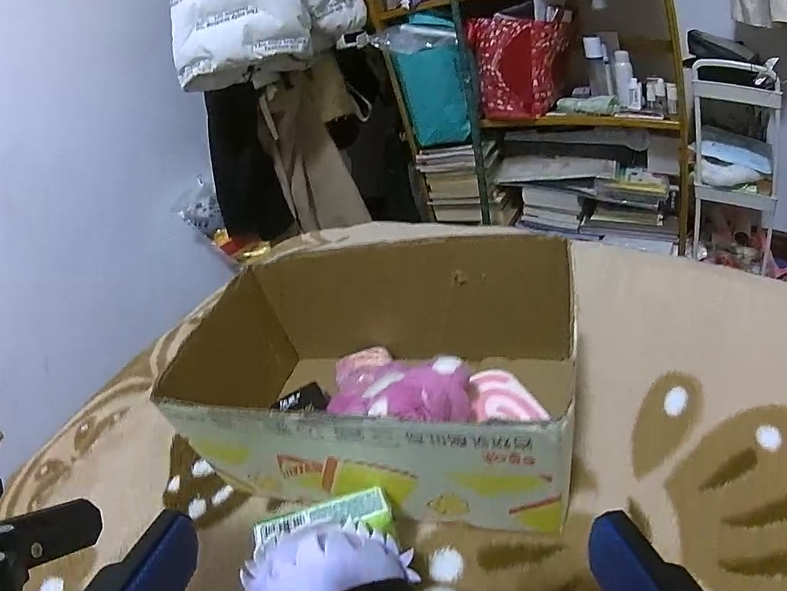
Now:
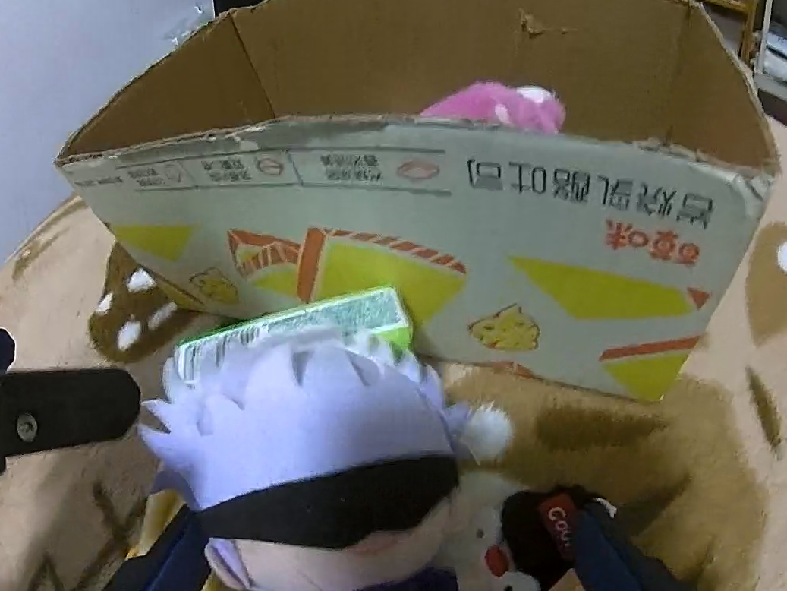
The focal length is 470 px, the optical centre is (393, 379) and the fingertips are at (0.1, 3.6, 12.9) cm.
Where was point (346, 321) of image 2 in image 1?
[353, 508]
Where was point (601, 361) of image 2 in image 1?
[510, 514]
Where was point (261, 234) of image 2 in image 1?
[298, 458]
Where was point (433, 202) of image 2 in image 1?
[392, 449]
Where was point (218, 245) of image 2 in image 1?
[270, 461]
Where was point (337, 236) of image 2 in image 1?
[344, 462]
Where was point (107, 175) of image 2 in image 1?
[194, 416]
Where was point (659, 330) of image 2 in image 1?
[532, 496]
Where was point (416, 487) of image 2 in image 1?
out of view
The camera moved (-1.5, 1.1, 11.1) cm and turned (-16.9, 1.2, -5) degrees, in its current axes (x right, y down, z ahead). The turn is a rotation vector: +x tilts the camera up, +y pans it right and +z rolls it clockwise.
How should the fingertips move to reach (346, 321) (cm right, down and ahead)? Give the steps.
Same point in image 1: (353, 508)
Lens distortion: too large to triangulate
Depth by eye ≈ 14.0 cm
Right of the camera = (x − centre x) × depth ÷ focal length = (346 − 393) × 14.0 ÷ 470 = -1.4 cm
Down from the camera = (y − centre y) × depth ÷ focal length = (321 − 379) × 14.0 ÷ 470 = -1.7 cm
Offset = (right, down, depth) − fingertips = (-1.4, -1.7, 14.0) − (0.1, 3.6, 12.9) = (-1.5, -5.3, 1.1) cm
Would the fingertips close on that exact spot? no
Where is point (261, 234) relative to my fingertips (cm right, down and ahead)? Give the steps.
Same point in image 1: (298, 458)
Lens distortion: too large to triangulate
Depth by eye ≈ 14.7 cm
Right of the camera ≈ -4.4 cm
Down from the camera ≈ -4.8 cm
Offset = (right, down, depth) − fingertips = (-4.4, -4.8, 14.7) − (0.1, 3.6, 12.9) = (-4.5, -8.4, 1.8) cm
Would the fingertips close on that exact spot? no
